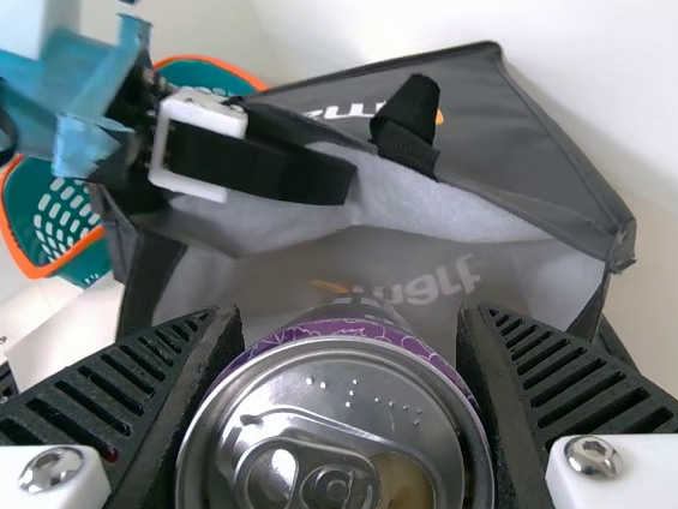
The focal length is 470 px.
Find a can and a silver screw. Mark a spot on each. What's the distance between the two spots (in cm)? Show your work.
Can: at (334, 455), depth ≈ 7.5 cm
Silver screw: at (591, 455), depth ≈ 6.2 cm
Gap across the image ≈ 3.6 cm
Depth gap = 7.5 − 6.2 = 1.3 cm
Straight-line distance = √(gap across the image² + depth gap²) = √(3.6² + 1.3²) = 3.8 cm
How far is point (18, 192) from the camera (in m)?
0.65
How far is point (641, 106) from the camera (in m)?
0.39
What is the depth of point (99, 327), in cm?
53.6
